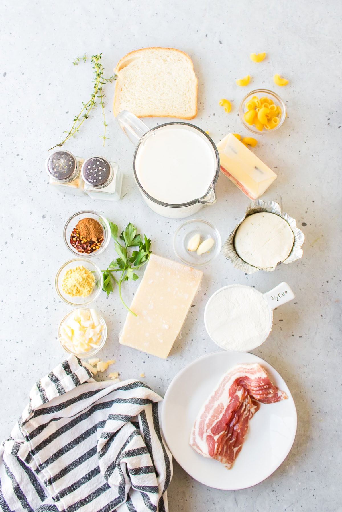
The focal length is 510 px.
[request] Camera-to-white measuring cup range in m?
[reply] about 0.69m
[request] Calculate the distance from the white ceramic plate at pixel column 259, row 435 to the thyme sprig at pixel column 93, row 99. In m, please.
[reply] about 0.53m
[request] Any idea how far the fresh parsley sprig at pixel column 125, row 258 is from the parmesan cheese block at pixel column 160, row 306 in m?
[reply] about 0.08m
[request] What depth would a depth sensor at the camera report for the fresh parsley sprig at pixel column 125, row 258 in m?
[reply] about 0.71m
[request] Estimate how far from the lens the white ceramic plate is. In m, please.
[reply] about 0.70m
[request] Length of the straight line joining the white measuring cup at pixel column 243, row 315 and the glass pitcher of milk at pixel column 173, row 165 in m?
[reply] about 0.23m
